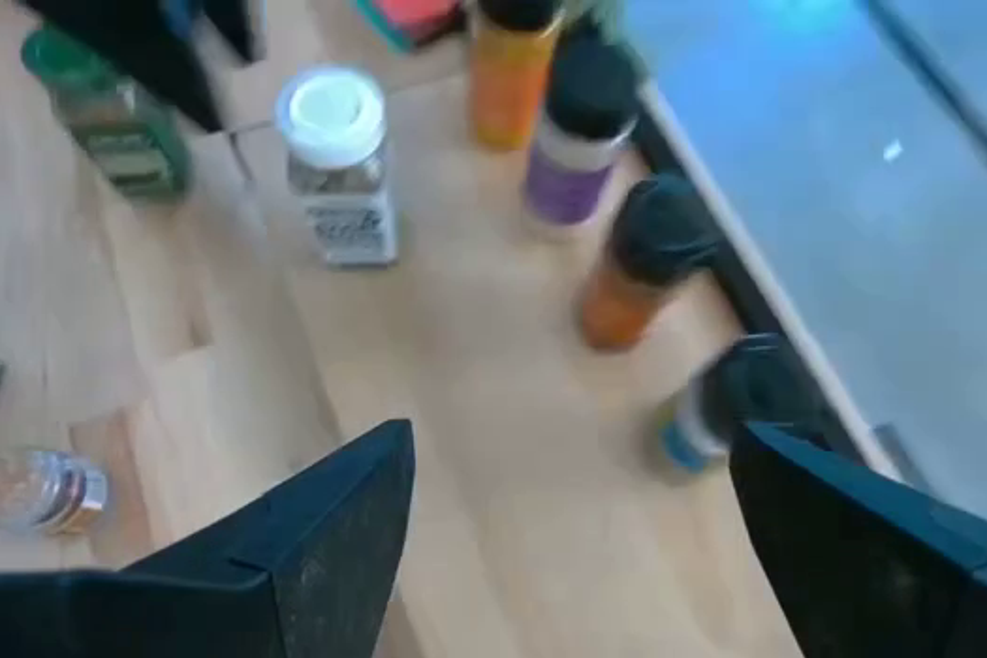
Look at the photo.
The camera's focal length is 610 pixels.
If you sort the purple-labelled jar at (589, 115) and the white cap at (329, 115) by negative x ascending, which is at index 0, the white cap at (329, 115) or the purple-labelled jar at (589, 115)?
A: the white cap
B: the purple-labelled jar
B
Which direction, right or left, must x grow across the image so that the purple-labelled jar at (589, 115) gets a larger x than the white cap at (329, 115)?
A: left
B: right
B
